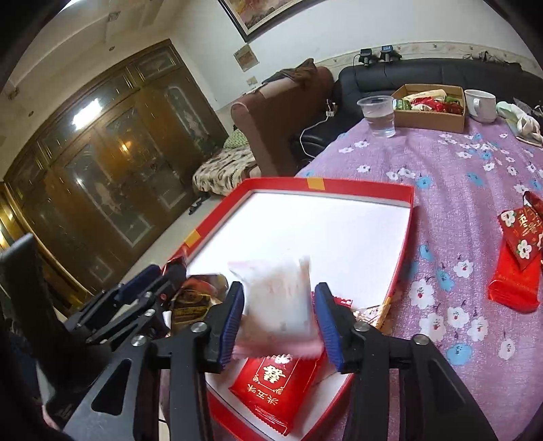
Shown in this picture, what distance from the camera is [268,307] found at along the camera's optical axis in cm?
11.0

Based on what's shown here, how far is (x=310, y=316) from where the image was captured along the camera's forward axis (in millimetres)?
110

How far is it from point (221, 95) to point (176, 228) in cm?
202.4

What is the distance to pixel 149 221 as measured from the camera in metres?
2.52

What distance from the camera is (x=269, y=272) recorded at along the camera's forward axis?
0.12 m

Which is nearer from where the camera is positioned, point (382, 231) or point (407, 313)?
point (407, 313)

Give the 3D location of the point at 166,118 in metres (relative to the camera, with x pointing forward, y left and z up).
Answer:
(2.327, 1.566, 1.638)

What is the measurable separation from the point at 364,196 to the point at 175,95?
3280mm

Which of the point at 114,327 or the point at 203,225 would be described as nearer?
the point at 114,327

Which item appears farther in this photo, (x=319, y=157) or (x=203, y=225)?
(x=319, y=157)

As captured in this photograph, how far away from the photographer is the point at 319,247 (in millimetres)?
211

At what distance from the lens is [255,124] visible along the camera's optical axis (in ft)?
3.69

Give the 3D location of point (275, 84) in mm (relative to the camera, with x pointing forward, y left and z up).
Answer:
(1116, 12, 977)

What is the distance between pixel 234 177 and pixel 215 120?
1.80 meters

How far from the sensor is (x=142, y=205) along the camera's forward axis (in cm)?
240.4

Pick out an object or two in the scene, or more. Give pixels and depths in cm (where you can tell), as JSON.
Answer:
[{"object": "purple flowered cloth", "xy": [458, 176]}, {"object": "red packet", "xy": [271, 389], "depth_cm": 11.6}, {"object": "blurred white packet", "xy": [278, 299], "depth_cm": 11.3}]

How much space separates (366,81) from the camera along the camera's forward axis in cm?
107.8

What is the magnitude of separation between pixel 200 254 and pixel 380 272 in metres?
0.24
